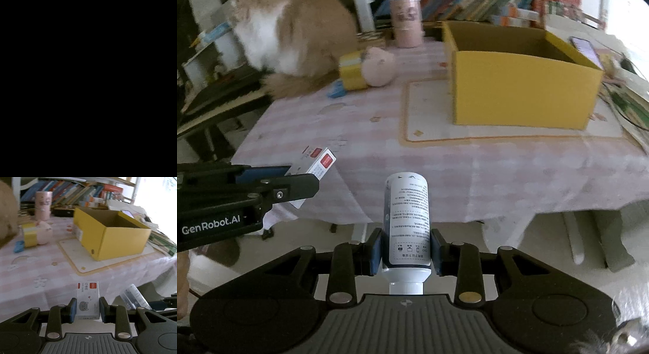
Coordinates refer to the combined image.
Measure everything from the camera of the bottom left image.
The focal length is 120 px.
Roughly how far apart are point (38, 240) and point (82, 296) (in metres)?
0.297

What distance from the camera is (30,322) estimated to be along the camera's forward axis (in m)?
0.069

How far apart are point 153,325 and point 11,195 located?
0.578 metres

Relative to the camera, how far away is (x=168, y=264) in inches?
25.86

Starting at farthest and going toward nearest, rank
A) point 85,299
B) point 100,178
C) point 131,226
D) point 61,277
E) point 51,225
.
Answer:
point 100,178
point 51,225
point 131,226
point 61,277
point 85,299

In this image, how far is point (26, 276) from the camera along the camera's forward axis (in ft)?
0.938

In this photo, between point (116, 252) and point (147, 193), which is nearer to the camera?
point (116, 252)

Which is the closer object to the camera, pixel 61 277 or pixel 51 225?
pixel 61 277

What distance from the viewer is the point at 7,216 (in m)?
0.346

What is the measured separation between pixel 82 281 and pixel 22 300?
0.159 meters

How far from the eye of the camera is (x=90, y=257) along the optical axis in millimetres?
400

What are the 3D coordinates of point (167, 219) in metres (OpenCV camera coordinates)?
(1.471, -0.886, 1.807)

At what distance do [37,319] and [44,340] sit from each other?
0.028 m

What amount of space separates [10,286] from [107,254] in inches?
11.78

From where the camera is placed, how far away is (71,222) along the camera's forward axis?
62.0cm

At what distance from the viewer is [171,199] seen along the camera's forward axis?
5.388 feet

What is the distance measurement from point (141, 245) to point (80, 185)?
0.659 meters

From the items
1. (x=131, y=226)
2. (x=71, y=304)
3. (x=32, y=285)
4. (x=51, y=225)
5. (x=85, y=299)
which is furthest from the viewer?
(x=51, y=225)

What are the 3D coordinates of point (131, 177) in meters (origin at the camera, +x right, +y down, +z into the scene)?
(0.387, -0.808, 0.841)

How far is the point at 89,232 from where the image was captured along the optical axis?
0.387 meters

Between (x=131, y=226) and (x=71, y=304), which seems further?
(x=131, y=226)

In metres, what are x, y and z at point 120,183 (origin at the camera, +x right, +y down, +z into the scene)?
(0.305, -0.790, 0.936)

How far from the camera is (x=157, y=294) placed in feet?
3.380
